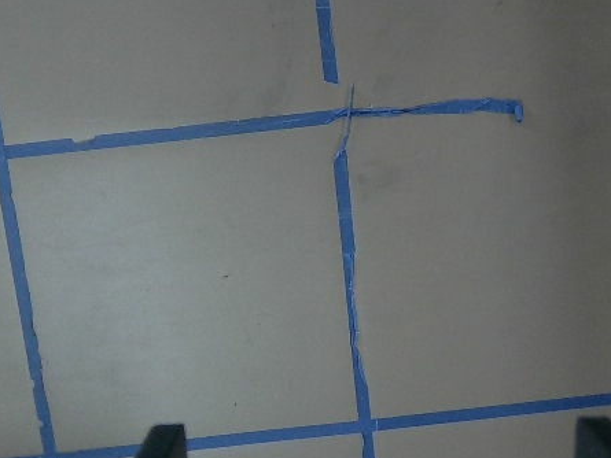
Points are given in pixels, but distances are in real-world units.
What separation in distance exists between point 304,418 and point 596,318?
9.25 inches

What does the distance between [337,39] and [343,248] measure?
151 mm

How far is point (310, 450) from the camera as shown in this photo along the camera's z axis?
49.9 cm

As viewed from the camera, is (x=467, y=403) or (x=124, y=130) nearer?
(x=124, y=130)

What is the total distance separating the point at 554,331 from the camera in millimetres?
479

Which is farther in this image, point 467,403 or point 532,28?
point 467,403

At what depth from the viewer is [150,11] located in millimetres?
445

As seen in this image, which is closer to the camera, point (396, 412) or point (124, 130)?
point (124, 130)

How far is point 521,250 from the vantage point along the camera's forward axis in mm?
469

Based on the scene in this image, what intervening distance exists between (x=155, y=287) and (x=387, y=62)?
9.30 inches

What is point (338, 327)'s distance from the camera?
1.581 feet

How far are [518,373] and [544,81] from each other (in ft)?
0.722

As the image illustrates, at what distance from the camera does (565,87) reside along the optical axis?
1.469 feet

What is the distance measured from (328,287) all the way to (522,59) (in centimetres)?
21.6

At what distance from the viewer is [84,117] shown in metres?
0.459

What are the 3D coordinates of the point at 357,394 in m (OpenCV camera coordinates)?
(0.040, 0.126, 0.491)

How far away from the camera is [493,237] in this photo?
18.42 inches

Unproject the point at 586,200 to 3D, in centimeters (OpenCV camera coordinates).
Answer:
(20.7, -2.1, 46.2)

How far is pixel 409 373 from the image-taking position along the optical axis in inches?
19.18

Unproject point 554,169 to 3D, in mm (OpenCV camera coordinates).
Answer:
(181, -44, 458)

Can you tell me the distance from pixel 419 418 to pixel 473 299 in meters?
0.102
